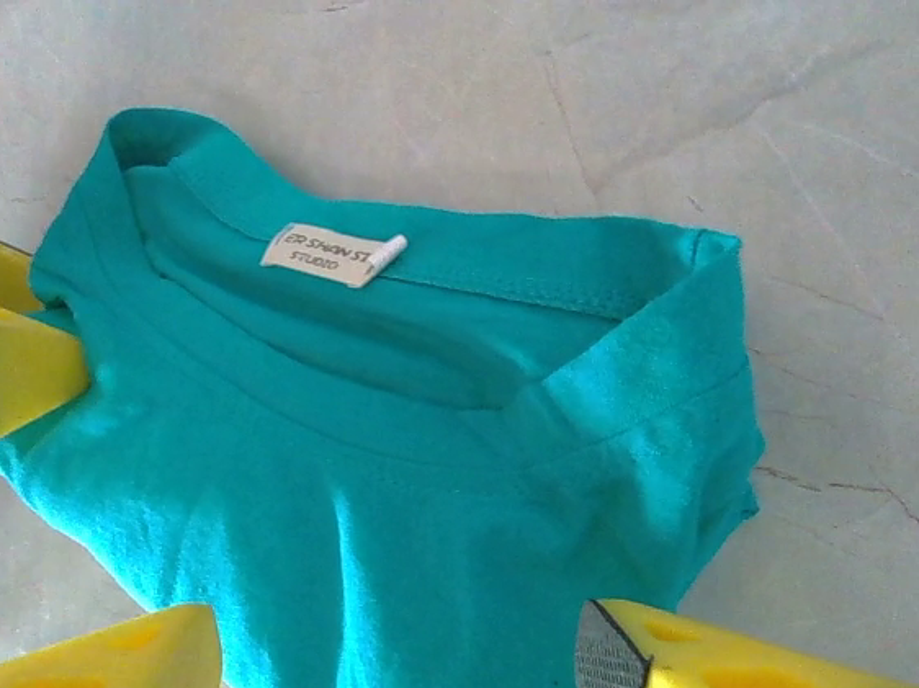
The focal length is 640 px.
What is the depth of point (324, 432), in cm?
15.9
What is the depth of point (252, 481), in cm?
16.0
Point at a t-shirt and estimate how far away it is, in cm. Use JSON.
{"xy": [398, 473], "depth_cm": 15.0}
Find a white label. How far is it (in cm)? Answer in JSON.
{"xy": [318, 252], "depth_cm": 17.3}
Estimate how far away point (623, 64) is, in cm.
16.4
